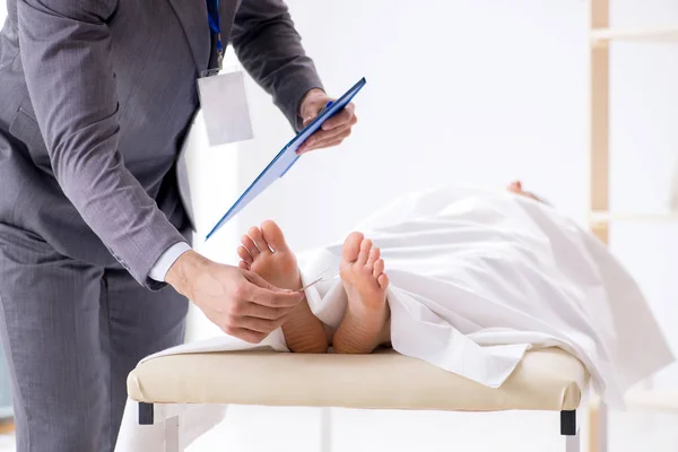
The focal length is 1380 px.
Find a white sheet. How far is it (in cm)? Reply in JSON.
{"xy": [495, 292], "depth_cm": 237.4}
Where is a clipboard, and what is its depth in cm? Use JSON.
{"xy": [286, 156], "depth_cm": 200.7}
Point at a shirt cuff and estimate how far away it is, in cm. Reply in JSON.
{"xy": [167, 261], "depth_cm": 185.9}
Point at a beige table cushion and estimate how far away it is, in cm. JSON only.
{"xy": [351, 382], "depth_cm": 199.8}
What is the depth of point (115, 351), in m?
2.336
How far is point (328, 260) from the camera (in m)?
2.302
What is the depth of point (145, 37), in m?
2.095
